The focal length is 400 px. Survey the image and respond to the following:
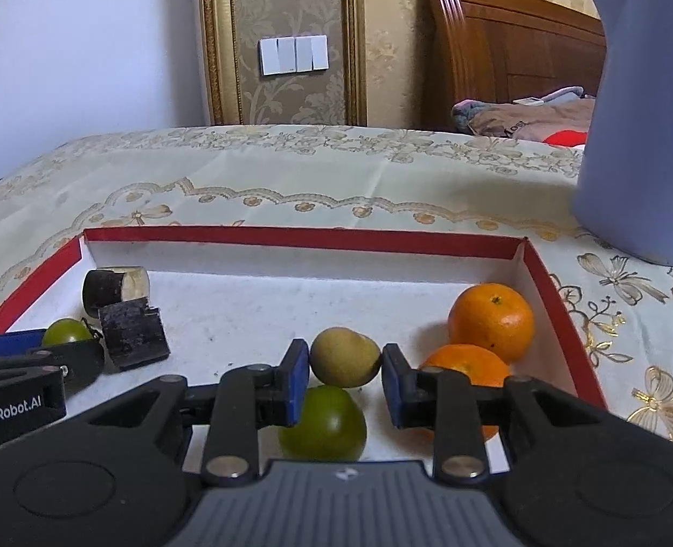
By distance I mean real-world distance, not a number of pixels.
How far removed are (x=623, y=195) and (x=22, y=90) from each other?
3.620 feet

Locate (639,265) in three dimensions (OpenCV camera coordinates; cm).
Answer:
(24.2, -0.3, 25.5)

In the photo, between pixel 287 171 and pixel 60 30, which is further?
pixel 60 30

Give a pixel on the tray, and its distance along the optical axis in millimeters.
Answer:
(303, 236), 244 millimeters

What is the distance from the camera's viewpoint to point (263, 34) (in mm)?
804

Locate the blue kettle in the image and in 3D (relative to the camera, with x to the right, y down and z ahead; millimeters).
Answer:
(670,128), at (255, -108, 213)

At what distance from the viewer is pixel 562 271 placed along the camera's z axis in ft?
0.84

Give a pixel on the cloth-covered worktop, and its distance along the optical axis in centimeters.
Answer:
[303,165], 43.5 centimeters

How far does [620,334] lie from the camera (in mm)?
197

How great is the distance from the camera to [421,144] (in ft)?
1.61

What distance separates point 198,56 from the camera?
31.80 inches

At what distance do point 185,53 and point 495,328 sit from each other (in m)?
0.96

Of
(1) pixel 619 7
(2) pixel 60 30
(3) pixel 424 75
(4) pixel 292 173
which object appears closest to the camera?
(1) pixel 619 7

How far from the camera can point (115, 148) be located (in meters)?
0.58

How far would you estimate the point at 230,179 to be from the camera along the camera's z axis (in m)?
0.41

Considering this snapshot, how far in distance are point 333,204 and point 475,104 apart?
2.814 ft

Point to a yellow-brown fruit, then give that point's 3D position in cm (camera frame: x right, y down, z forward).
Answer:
[345, 356], at (0.3, 2.8, 13.6)

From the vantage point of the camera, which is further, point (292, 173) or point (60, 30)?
point (60, 30)

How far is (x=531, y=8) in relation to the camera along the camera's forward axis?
1.06 metres

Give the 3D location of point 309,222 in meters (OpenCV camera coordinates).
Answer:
(-0.022, -0.041, 0.326)

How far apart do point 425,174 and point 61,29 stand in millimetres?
887
